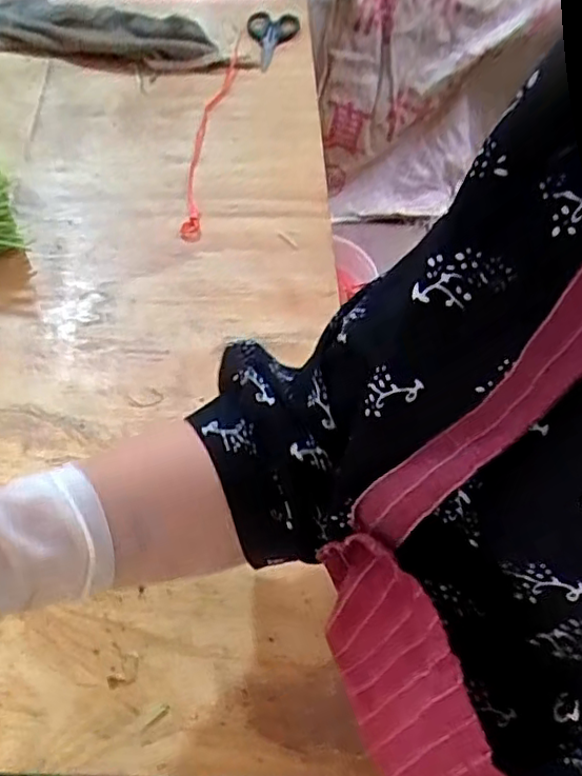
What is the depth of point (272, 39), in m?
0.795
